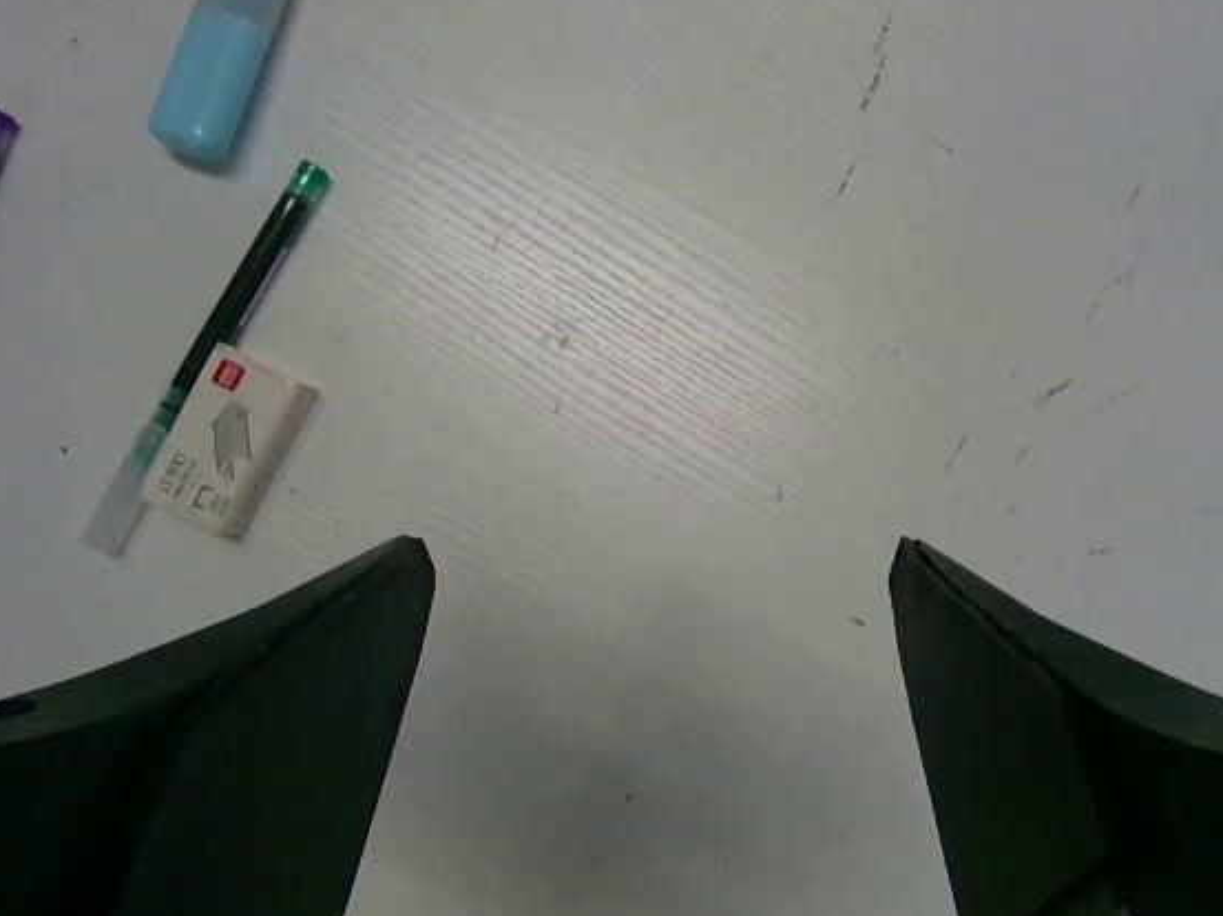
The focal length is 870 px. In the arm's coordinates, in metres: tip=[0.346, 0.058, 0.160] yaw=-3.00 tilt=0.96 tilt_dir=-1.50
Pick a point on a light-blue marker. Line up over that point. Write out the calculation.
Light-blue marker: pixel (222, 49)
Going straight down, the gripper lands at: (636, 538)
Gap right in the picture ≈ -0.134 m
Gap up in the picture ≈ 0.156 m
Picture right, in the arm's axes = (cos(yaw), sin(yaw)) = (cos(-3.00), sin(-3.00)) = (-0.990, -0.141)
Picture up, in the arm's axes = (-sin(yaw), cos(yaw)) = (0.141, -0.990)
Move = gap right × picture right + gap up × picture up = -0.134 × (-0.990, -0.141) + 0.156 × (0.141, -0.990) = (0.155, -0.136) m
Goal = tip + move = (0.346, 0.058) + (0.155, -0.136) = (0.501, -0.078) m
Length of the move = √(0.155² + (-0.136)²) = 0.206 m
Lined up to begin with (within 0.02 m)? 0.206 ≥ 0.02, so no
